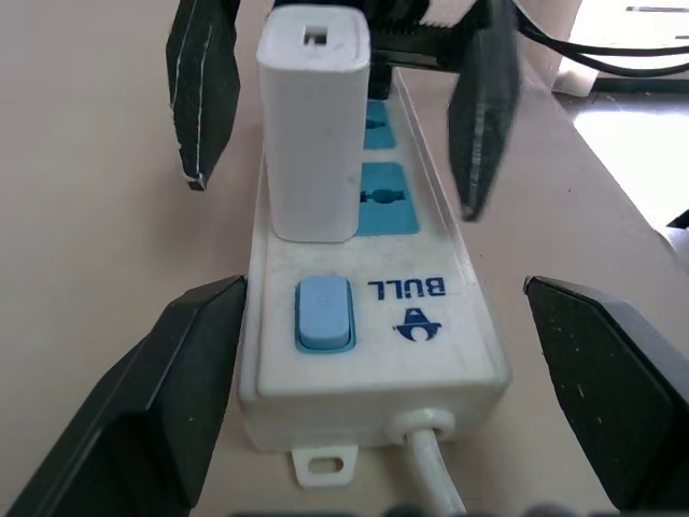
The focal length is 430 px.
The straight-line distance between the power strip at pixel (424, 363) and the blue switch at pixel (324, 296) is 3 centimeters.
